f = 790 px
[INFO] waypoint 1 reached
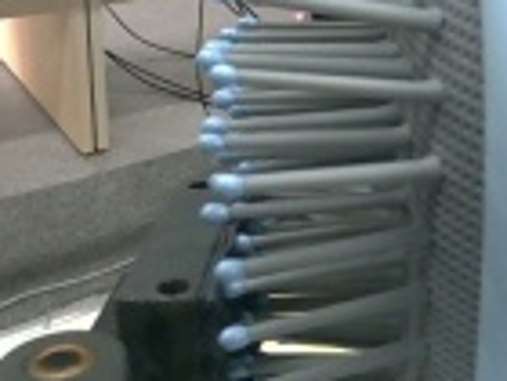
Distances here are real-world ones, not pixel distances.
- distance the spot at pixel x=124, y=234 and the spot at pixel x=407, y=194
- 1466 millimeters
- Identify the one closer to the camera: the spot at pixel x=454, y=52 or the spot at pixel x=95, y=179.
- the spot at pixel x=454, y=52
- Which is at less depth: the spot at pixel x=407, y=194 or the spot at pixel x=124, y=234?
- the spot at pixel x=407, y=194
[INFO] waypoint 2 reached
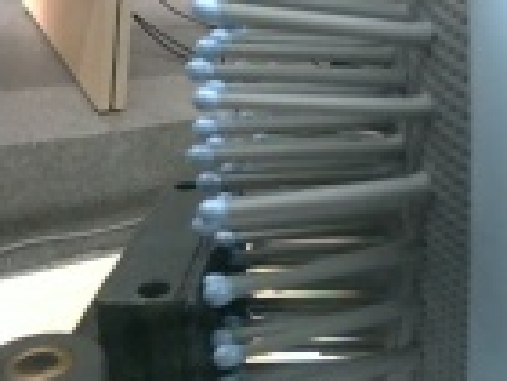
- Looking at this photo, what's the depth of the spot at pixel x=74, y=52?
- 1817 millimeters
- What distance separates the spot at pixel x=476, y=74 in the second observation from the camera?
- 67 millimeters
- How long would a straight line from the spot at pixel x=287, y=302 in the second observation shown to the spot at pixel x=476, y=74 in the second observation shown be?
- 34 millimeters
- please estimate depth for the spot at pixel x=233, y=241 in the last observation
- 88 millimeters
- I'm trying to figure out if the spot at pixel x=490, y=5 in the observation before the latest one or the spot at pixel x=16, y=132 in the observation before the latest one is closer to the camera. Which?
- the spot at pixel x=490, y=5 in the observation before the latest one
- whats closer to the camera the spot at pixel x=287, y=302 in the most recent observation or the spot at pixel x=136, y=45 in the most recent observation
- the spot at pixel x=287, y=302 in the most recent observation
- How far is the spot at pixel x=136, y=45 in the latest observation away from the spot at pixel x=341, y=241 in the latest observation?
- 1976 millimeters
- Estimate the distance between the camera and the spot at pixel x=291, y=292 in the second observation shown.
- 87 millimeters
